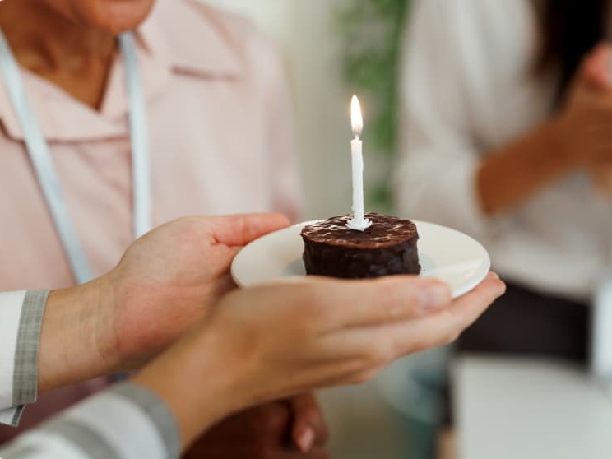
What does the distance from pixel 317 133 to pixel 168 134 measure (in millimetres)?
550

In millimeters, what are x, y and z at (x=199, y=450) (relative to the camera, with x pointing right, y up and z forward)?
(-86, -178, 500)

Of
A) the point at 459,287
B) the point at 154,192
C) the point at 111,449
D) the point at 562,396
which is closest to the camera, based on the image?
the point at 111,449

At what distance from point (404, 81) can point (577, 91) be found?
0.80 feet

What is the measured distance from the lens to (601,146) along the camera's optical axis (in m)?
0.72

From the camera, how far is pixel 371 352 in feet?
1.04

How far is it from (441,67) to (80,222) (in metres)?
0.55

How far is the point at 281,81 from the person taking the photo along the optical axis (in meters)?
0.72

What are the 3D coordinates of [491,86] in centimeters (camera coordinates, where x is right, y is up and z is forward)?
(25, 19, 83)

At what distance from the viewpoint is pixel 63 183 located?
503 millimetres

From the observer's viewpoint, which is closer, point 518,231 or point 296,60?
point 518,231

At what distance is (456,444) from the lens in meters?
0.84

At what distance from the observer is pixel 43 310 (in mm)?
392

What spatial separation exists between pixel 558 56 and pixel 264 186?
439 millimetres

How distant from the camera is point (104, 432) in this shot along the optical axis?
27cm

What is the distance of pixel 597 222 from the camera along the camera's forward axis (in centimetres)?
81

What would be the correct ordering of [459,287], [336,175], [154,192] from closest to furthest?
[459,287], [154,192], [336,175]

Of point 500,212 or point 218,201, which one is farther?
point 500,212

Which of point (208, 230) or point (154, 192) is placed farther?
point (154, 192)

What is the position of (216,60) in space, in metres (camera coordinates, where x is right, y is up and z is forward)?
(-0.09, 0.17, 0.63)

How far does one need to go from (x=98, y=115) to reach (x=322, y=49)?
0.68 m

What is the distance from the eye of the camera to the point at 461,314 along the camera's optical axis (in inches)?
13.7

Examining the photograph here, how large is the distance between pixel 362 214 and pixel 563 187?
501 mm
